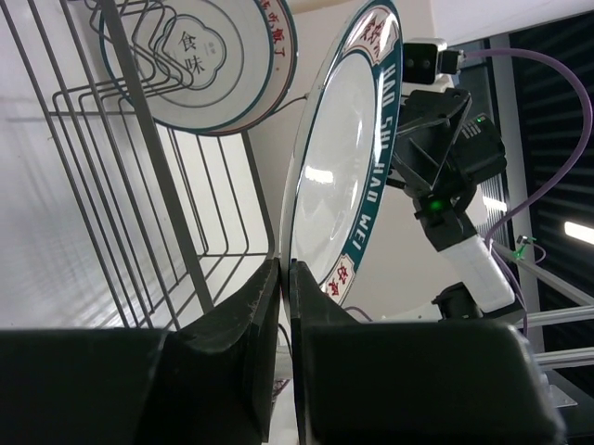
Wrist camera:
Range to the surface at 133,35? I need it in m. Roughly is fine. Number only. 0.38
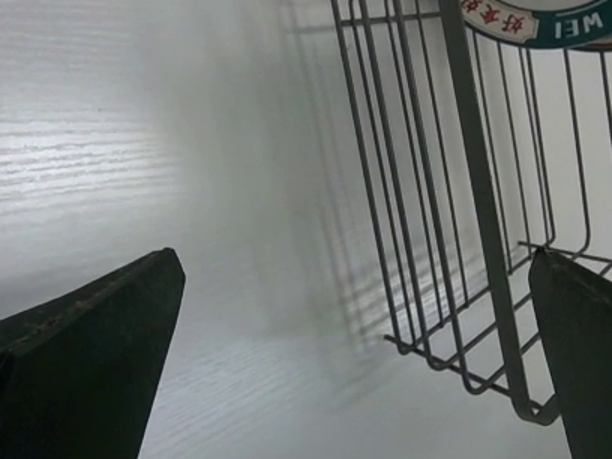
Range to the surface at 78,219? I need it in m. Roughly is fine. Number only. 0.24
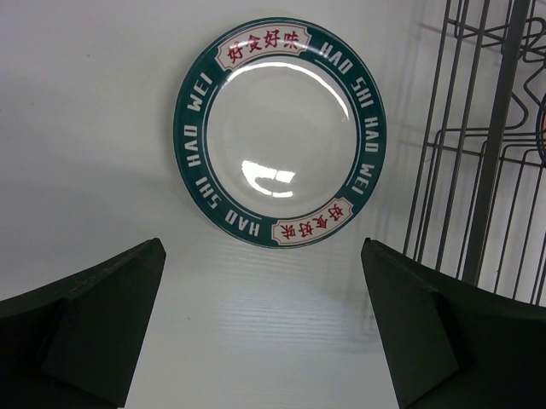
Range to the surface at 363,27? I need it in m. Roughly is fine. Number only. 0.29
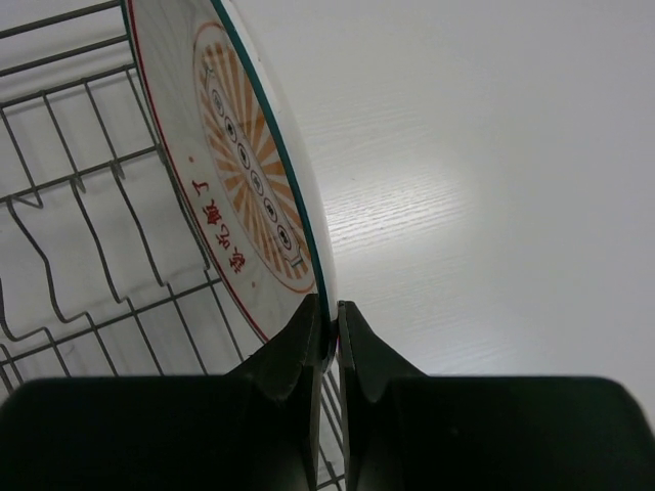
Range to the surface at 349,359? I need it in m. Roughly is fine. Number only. 0.09
